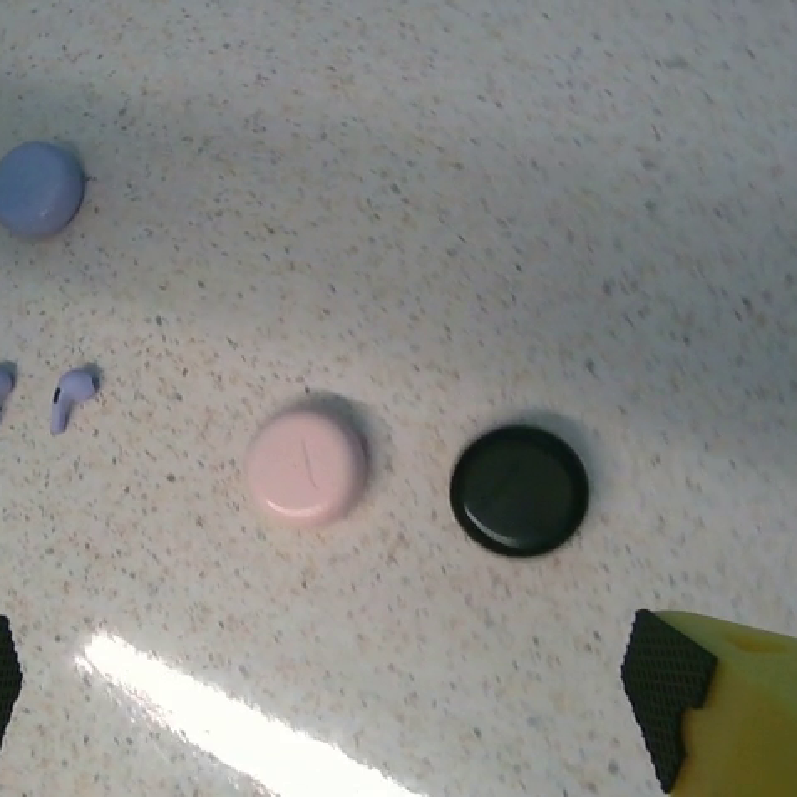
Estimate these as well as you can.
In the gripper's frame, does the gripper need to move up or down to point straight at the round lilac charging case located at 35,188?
up
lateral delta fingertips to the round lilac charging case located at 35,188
13.7 centimeters left
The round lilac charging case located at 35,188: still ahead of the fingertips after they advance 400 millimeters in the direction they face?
no
